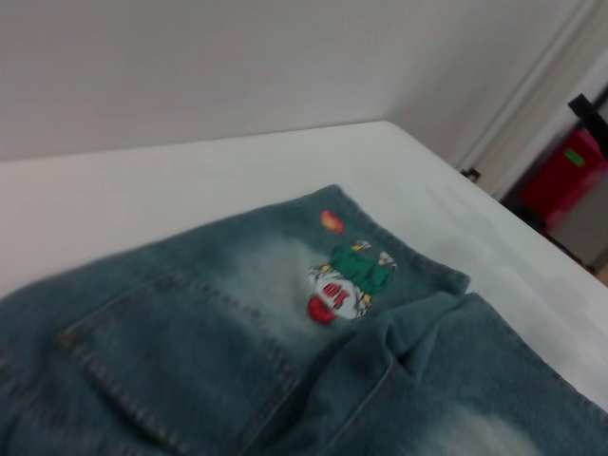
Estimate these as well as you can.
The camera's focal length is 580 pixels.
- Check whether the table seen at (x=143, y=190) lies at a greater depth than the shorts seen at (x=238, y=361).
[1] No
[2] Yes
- 2
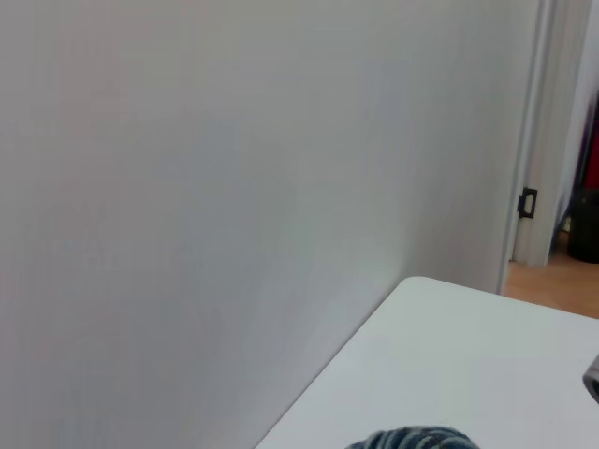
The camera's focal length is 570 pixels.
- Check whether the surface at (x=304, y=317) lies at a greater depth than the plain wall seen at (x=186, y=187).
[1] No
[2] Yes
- 2
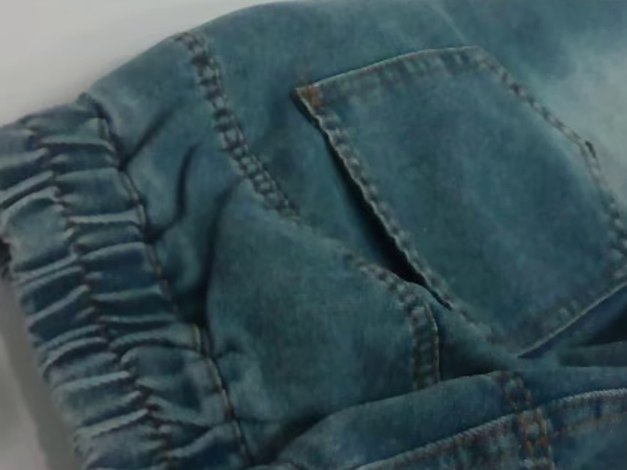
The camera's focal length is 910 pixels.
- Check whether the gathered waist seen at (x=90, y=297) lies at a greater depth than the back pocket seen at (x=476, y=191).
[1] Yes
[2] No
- 2
